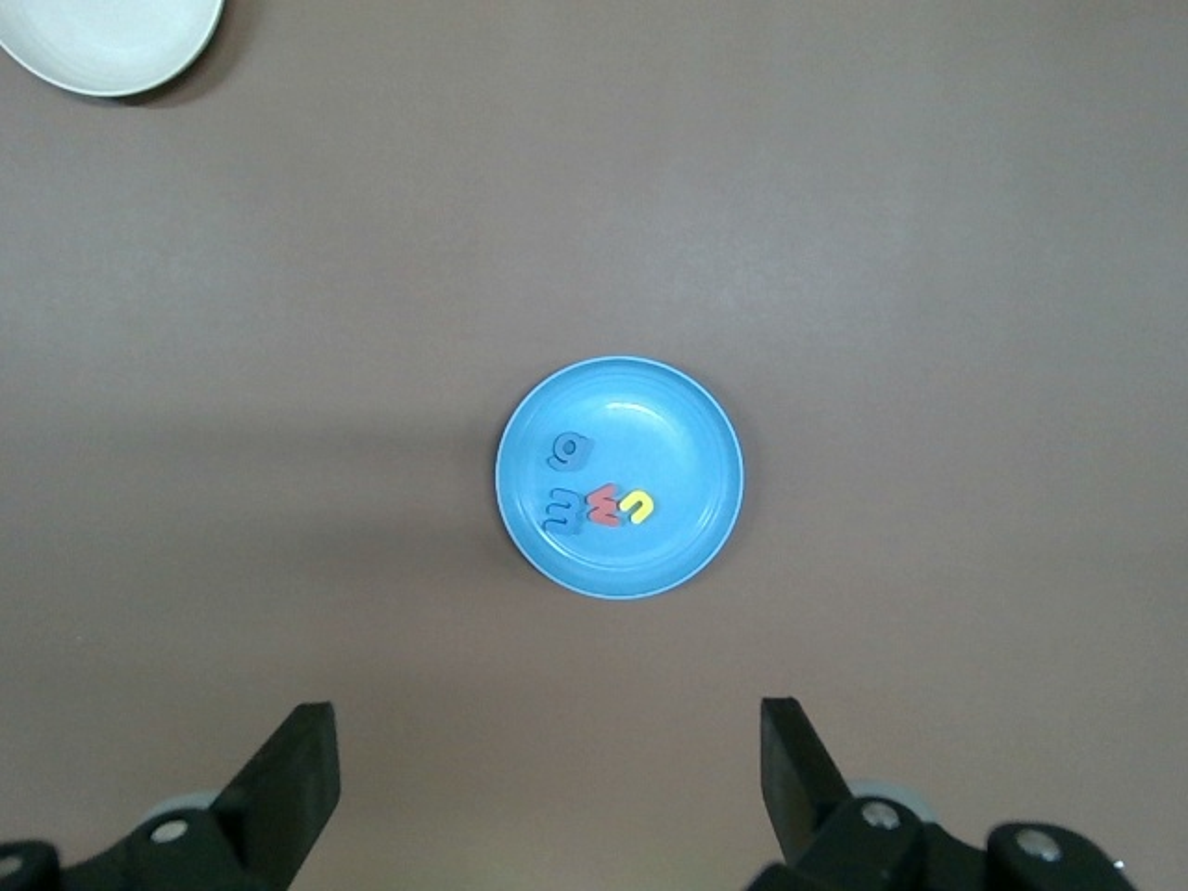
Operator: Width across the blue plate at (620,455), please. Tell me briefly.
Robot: 19.7 centimetres or so.
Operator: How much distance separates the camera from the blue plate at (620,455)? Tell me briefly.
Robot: 58.6 centimetres, roughly.
